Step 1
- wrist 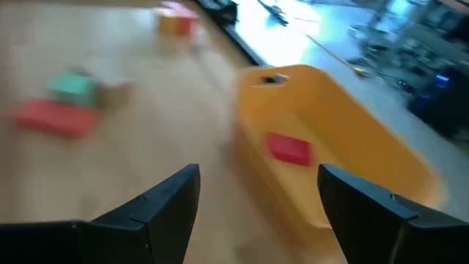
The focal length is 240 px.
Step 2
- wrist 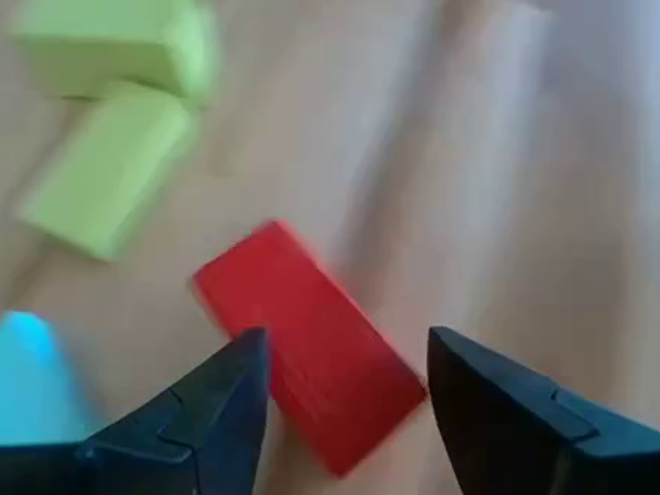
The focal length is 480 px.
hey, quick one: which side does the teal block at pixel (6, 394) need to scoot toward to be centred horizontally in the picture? Right
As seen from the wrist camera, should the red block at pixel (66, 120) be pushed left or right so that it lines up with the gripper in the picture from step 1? Right
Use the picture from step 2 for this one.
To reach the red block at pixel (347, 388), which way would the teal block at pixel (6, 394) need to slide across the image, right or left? Right
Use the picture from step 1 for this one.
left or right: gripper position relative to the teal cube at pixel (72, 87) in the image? Right
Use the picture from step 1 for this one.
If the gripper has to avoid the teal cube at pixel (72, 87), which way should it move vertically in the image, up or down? Down
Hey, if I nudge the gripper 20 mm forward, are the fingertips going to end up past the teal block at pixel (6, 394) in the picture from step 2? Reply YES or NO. YES
